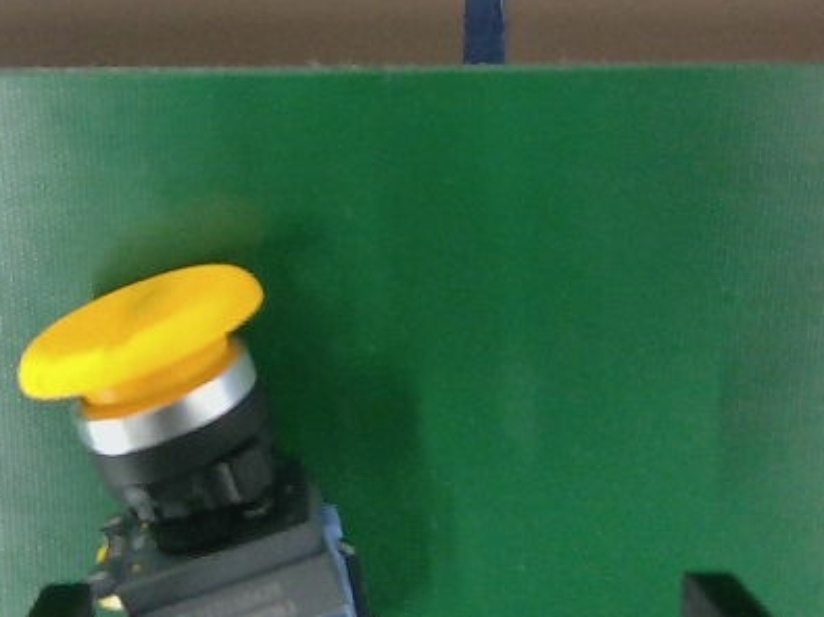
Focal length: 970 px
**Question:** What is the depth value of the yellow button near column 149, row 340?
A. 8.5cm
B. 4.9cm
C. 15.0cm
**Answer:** C

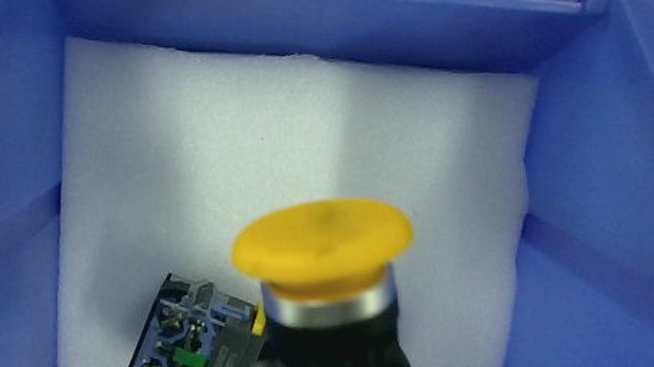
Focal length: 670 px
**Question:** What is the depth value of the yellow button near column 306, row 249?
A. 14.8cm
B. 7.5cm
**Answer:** A

